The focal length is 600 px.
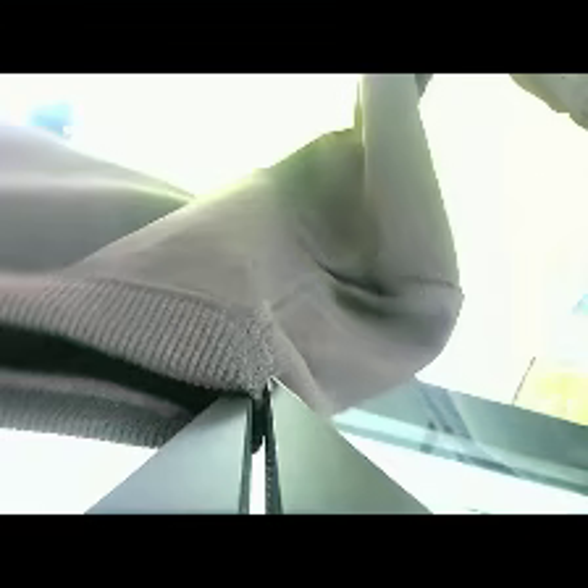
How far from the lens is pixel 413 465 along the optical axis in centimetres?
52.2

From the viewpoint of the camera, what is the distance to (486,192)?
19.28 inches

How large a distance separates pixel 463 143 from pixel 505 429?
0.815ft

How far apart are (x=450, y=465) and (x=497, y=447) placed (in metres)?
0.046

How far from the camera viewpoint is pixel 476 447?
53.1 centimetres

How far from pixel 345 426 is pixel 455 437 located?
0.331 feet

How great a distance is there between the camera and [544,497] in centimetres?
54.2

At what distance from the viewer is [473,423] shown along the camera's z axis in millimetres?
527

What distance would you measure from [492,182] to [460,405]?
189 mm

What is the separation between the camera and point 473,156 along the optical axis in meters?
0.481

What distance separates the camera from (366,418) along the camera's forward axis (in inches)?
20.05

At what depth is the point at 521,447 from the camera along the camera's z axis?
535 millimetres

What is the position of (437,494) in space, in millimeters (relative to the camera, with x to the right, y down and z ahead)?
(161, 149, 533)

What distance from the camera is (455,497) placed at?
53.4 centimetres

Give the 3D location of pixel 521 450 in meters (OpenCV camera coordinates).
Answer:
(0.236, 0.110, 0.536)

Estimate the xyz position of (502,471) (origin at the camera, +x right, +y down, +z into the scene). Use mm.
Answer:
(220, 129, 536)

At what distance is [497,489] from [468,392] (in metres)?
0.094
